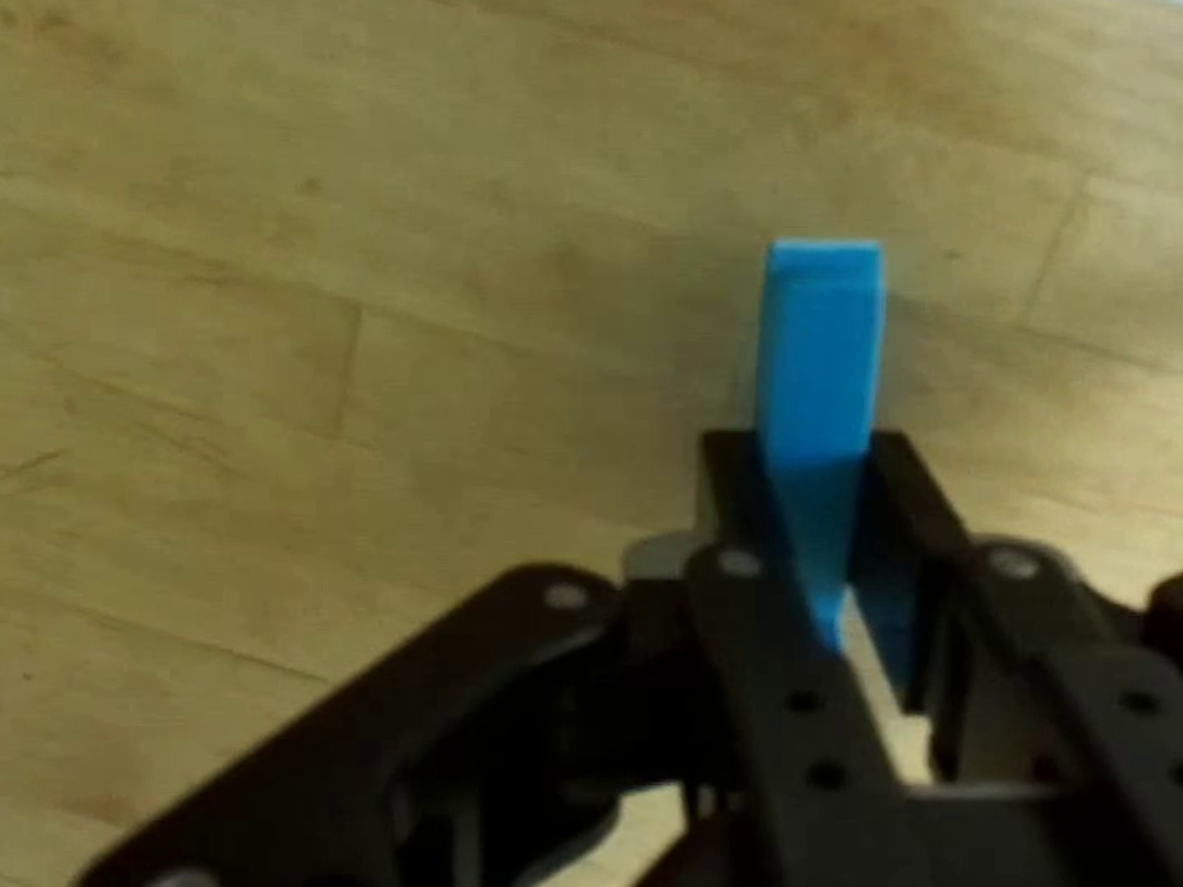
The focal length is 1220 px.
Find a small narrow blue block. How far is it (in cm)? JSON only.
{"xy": [819, 356], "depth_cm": 15.1}
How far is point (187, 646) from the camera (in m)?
0.208
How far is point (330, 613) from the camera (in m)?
0.201
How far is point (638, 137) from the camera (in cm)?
16.4
